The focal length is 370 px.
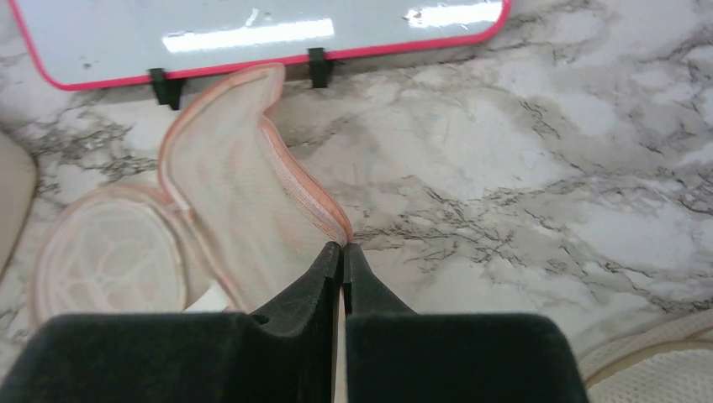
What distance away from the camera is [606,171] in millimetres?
273

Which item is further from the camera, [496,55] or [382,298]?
[496,55]

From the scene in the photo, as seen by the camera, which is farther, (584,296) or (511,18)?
(511,18)

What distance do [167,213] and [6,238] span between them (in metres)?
0.19

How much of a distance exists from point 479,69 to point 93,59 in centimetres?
34.1

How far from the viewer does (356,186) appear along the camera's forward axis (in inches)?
12.26

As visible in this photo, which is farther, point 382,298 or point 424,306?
point 424,306

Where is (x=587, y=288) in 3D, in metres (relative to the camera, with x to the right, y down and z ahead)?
(0.169, 0.063, 0.268)

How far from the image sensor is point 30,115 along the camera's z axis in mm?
396

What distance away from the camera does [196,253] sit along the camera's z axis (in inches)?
12.46

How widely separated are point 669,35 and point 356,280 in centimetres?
32.8

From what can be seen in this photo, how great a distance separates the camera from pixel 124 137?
367 millimetres

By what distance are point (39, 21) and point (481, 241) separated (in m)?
0.43

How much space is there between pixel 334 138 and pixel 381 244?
0.10 meters

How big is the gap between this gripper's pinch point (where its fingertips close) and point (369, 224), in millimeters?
158

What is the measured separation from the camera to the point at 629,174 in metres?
0.27

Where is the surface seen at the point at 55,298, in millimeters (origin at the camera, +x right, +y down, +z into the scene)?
(-291, 91, 345)

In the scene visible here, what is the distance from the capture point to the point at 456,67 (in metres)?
0.30

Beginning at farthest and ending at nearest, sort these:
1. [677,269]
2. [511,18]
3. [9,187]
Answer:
[9,187] → [511,18] → [677,269]

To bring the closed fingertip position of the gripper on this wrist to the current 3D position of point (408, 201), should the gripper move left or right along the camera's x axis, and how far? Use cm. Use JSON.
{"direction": "right", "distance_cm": 4.7}

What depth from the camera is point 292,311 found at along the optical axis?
0.08 meters

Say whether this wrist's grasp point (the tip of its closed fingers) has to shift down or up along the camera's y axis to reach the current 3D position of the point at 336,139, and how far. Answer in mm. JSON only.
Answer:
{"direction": "up", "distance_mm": 75}

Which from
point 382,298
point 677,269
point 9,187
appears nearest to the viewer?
point 382,298

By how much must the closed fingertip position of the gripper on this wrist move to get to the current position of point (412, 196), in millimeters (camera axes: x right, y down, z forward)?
(51, -24, 152)

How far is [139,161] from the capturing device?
36.0cm

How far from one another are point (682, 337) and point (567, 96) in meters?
0.18

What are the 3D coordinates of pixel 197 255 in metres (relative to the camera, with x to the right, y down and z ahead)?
(-0.141, 0.045, 0.316)
